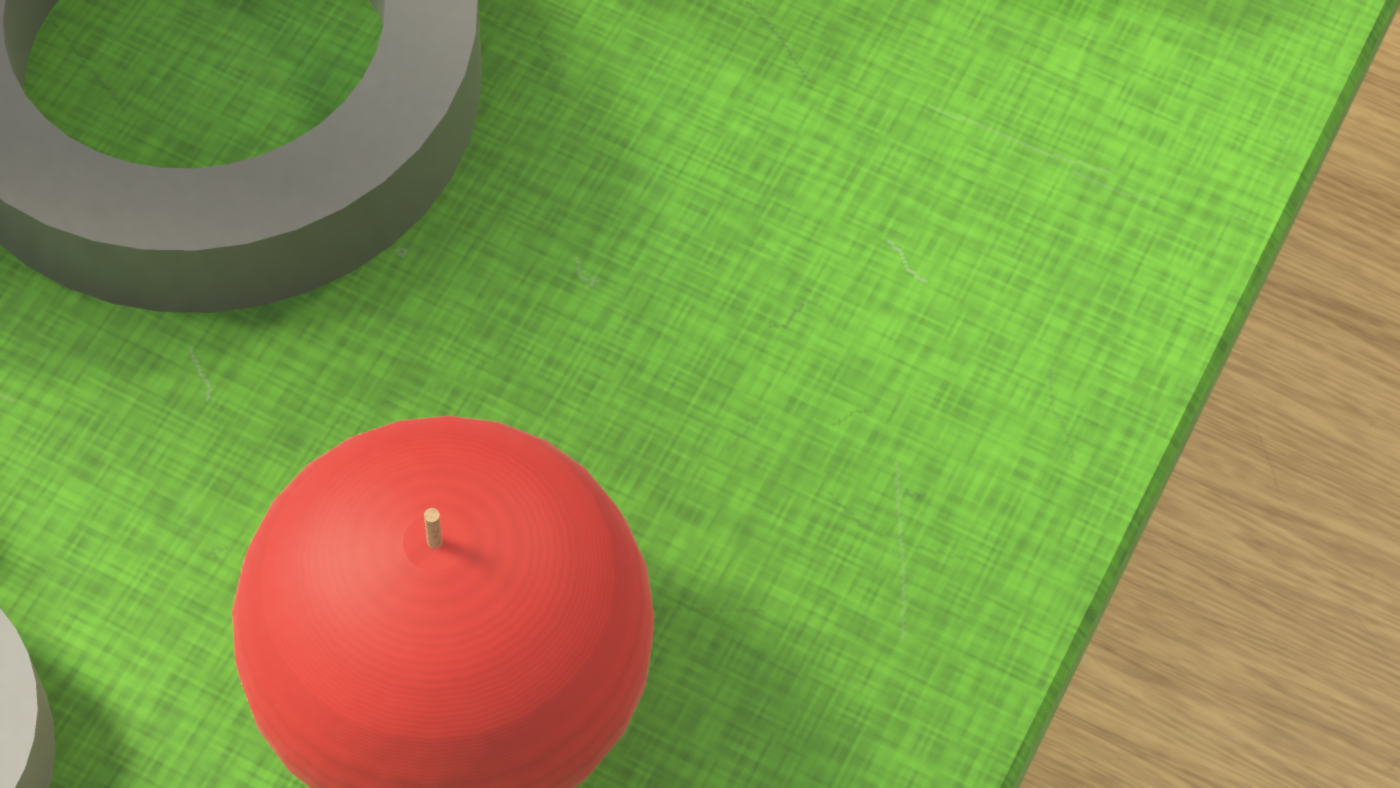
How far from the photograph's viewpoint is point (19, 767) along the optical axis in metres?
0.51

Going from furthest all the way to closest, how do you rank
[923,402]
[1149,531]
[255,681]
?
[1149,531] > [923,402] > [255,681]

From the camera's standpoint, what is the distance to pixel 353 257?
0.58m

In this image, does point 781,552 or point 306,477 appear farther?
point 781,552

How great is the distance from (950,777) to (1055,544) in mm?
53

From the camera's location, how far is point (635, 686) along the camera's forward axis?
1.637ft

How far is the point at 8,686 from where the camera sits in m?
0.52

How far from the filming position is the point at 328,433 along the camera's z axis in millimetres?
564

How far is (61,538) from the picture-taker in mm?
552

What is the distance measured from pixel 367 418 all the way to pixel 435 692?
104 millimetres

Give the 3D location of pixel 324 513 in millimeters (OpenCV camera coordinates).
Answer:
(-63, 20, 486)

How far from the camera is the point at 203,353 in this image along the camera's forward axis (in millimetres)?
572

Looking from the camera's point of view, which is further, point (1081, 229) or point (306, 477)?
point (1081, 229)

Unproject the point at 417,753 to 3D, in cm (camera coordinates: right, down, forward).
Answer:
(-4.7, 5.9, 47.8)

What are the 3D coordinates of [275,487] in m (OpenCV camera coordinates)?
(-0.082, 0.018, 0.558)

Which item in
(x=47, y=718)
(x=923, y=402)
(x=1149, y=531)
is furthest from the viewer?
(x=1149, y=531)

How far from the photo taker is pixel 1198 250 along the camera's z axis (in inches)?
23.22

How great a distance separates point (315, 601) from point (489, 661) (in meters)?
0.03

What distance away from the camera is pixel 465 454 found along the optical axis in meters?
0.49

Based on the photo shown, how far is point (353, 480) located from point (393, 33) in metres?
0.13

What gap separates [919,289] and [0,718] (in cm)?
19.8

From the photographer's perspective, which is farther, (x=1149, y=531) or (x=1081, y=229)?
(x=1149, y=531)

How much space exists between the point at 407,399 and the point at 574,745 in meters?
0.10
